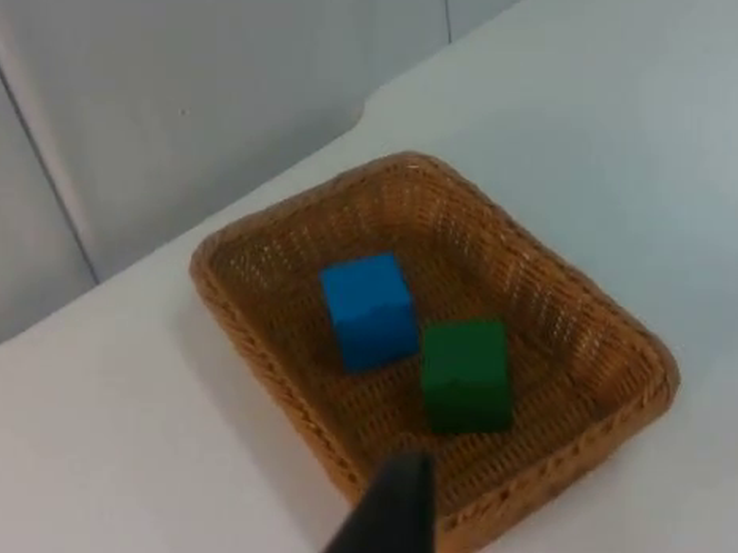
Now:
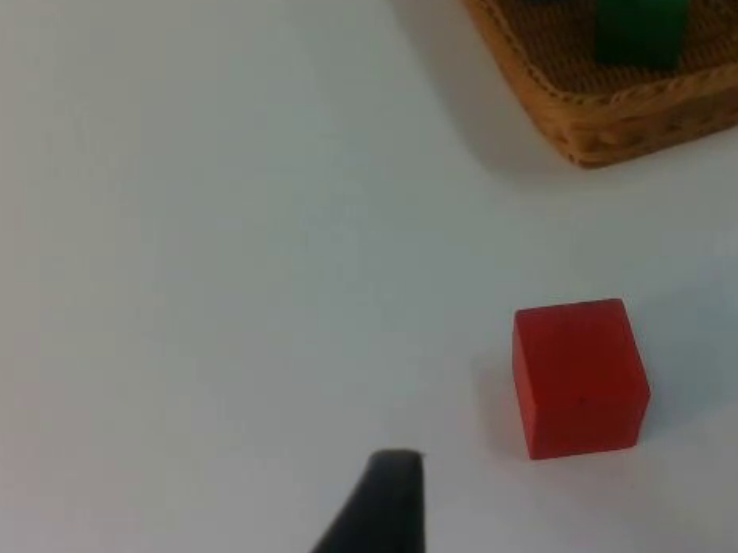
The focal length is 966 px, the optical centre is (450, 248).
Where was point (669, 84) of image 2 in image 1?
[511, 487]
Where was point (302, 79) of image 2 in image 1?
[138, 521]
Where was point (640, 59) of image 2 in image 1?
[477, 426]
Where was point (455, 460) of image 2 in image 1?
out of view
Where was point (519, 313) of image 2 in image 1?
out of view
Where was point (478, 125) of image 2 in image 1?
[331, 535]
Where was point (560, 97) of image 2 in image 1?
hidden
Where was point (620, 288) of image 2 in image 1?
out of view
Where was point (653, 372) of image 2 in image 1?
out of view
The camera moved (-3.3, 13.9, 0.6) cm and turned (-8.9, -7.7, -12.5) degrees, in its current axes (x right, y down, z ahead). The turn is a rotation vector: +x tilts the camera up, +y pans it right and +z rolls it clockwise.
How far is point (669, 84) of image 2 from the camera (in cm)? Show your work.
Same point in image 1: (511, 487)
Lens distortion: small
With the camera's turn undone = (511, 487) rotated by (8.9, 7.7, 12.5) degrees = (602, 357)
Disparity in y = 357 - 84 = 273 px
Pixels from centre = 357 - 248 = 109 px
Depth = (focal length * move down - pixels from centre * move ahead) / disparity = (966 * 13.9 - 109 * 0.6) / 273 = (13427.4 - 65.4) / 273 = 13362 / 273 = 48.9 cm
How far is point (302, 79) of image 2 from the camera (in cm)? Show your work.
Same point in image 1: (138, 521)
Lens distortion: small
With the camera's turn undone = (138, 521) rotated by (8.9, 7.7, 12.5) degrees = (249, 304)
Disparity in y = 304 - 79 = 225 px
Pixels from centre = 304 - 248 = 56 px
Depth = (focal length * move down - pixels from centre * move ahead) / disparity = (966 * 13.9 - 56 * 0.6) / 225 = (13427.4 - 33.6) / 225 = 13393.8 / 225 = 59.5 cm
